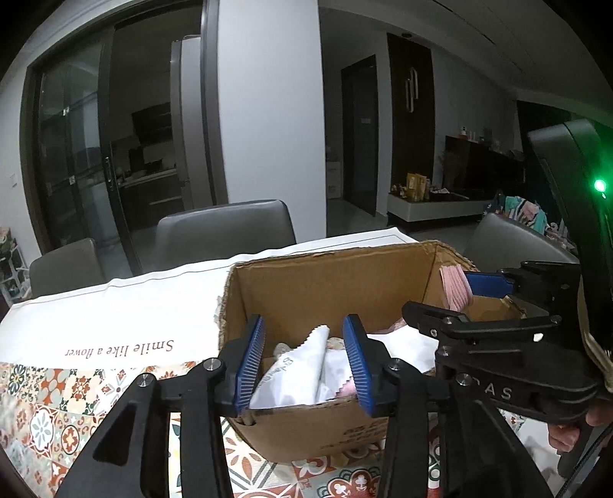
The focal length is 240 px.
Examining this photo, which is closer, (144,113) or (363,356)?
(363,356)

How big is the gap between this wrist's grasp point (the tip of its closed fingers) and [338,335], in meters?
0.167

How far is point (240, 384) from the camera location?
75mm

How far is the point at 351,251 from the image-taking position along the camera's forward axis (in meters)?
0.231

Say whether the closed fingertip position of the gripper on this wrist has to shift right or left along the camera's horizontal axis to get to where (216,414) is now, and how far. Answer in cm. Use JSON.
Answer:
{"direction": "left", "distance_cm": 2.7}

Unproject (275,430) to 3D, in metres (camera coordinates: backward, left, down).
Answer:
(-0.105, 0.016, 0.094)

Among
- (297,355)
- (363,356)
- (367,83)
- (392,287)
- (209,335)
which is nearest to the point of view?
(363,356)

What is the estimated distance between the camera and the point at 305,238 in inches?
59.55

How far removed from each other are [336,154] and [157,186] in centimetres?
264.1

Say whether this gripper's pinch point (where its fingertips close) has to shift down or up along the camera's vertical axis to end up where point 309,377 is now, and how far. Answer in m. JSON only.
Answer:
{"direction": "down", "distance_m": 0.054}

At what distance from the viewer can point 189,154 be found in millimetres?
1214

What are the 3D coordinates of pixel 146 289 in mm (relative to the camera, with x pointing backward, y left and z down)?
(-437, 349, 65)

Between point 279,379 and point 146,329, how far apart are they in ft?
1.013

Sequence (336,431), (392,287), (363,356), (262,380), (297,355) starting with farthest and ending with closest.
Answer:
(392,287)
(297,355)
(262,380)
(336,431)
(363,356)

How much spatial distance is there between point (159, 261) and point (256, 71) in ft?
3.622

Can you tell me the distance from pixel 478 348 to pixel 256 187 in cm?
131.8

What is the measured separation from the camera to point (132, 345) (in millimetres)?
296

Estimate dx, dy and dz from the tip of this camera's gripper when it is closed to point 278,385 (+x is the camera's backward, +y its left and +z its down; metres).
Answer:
(-0.026, 0.018, 0.058)

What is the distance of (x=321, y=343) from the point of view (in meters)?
0.204

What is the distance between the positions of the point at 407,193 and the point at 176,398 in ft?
8.304

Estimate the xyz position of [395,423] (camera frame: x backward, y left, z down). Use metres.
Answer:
(-0.052, -0.026, 0.047)

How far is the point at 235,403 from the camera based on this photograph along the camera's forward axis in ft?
0.213

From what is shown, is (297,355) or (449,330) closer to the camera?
(449,330)

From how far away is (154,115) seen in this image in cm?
227.4

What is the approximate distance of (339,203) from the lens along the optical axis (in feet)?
11.164

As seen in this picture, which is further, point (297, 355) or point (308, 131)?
point (308, 131)

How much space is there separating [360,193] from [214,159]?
238.1 centimetres
